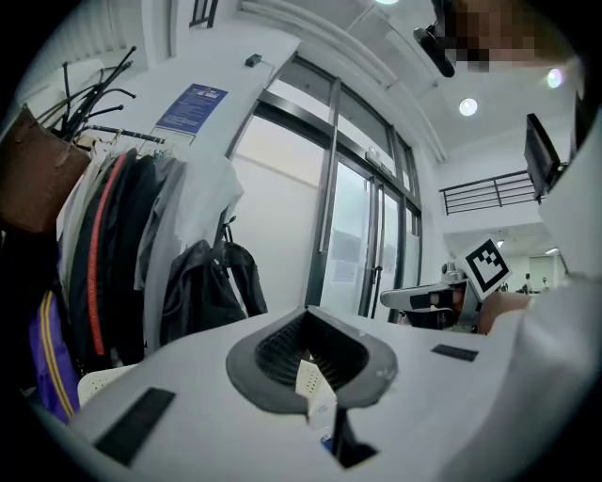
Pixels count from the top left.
(1) The surface at column 347, row 273: less than 300 cm from camera? (Y/N)
Solution: Y
(2) nearer the camera? the surface at column 184, row 261 or the surface at column 306, row 112
Solution: surface at column 184, row 261
(3) Does the gap between the lens and the surface at column 378, row 248 exceed 400 cm? (Y/N)
Solution: N
(4) The surface at column 396, row 221 is how far from the camera in centimetres? No need to be exact. Digits only.
Solution: 204
(5) Does the surface at column 400, row 157 appear closer to the camera than the surface at column 382, row 230 in this picture? (Y/N)
Solution: N
(6) What distance separates the surface at column 306, row 112 from the surface at column 396, row 221 in centimetres? No need to be exact. Digits only.
Solution: 200
